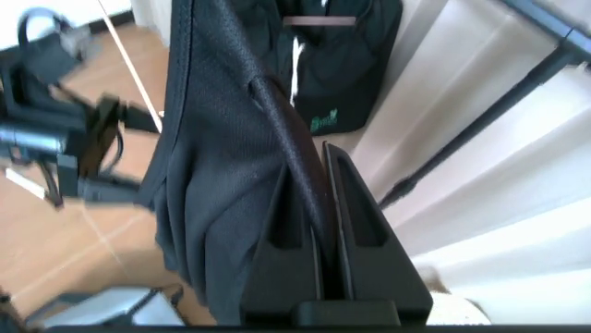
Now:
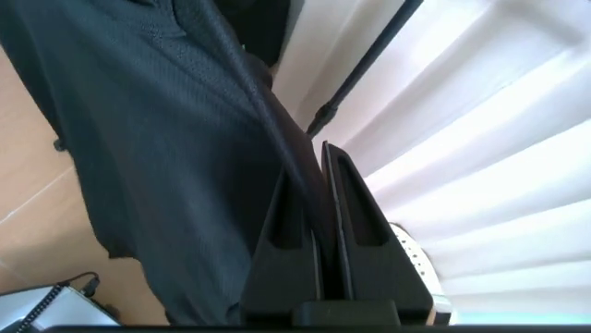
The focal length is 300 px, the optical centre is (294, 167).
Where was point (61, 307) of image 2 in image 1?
[153, 308]
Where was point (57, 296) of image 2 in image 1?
[152, 298]
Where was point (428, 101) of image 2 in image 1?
[517, 184]
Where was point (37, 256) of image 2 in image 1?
[141, 259]
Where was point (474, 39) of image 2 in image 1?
[575, 132]
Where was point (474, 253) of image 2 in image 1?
out of view
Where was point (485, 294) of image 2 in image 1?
out of view
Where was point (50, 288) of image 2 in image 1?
[147, 290]
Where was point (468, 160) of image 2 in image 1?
[565, 253]
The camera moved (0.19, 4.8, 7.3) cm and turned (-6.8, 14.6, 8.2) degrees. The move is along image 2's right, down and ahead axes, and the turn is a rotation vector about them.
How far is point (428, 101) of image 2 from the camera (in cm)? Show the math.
Match in image 1: (517, 184)
Lens distortion: small
With the camera's turn undone = (517, 184) rotated by (6.8, -14.6, -8.2) degrees = (414, 126)
Disparity in y = 126 - 101 = 25 px
Pixels from centre = 126 - 167 = -41 px
Depth = (focal length × move down - pixels from centre × move ahead) / disparity = (300 × 4.8 - (-41) × 7.3) / 25 = (1440 - (-299.3)) / 25 = 1739.3 / 25 = 69.6 cm
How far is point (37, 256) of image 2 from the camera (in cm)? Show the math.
Match in image 1: (141, 259)
Lens distortion: too large to triangulate
Estimated depth ≈ 95.0 cm
